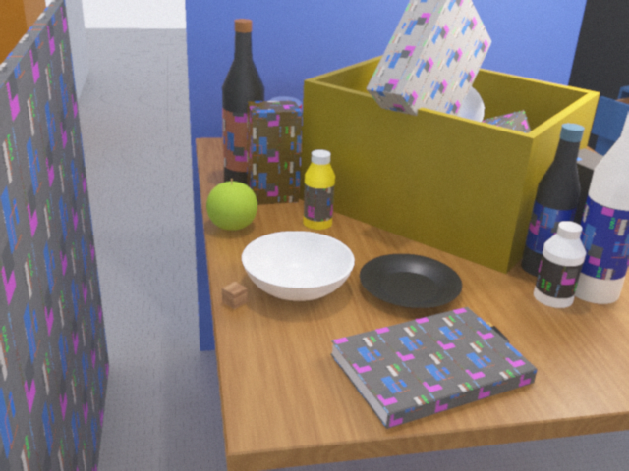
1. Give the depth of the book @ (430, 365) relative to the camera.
Around 82.7 centimeters.
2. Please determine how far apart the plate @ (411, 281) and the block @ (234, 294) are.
Around 26.6 centimeters.
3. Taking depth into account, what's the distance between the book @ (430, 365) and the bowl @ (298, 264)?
Around 29.5 centimeters.
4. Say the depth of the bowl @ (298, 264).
Around 104.7 centimeters.
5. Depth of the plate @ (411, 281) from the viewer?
Around 102.7 centimeters.
